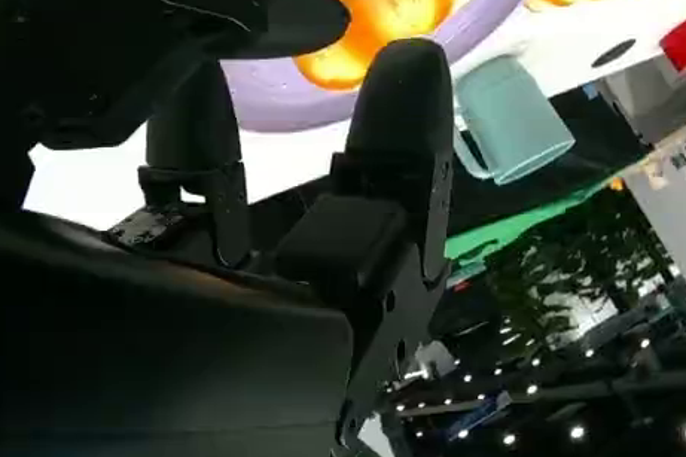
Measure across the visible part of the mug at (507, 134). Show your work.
True span ≈ 10.8 cm
Edges: (467, 75), (532, 171)
Span in pixels = √((532 - 467)² + (171 - 75)²) = 116 px
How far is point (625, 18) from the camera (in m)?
0.580
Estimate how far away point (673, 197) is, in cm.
252.5
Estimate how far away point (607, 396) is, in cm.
433.7
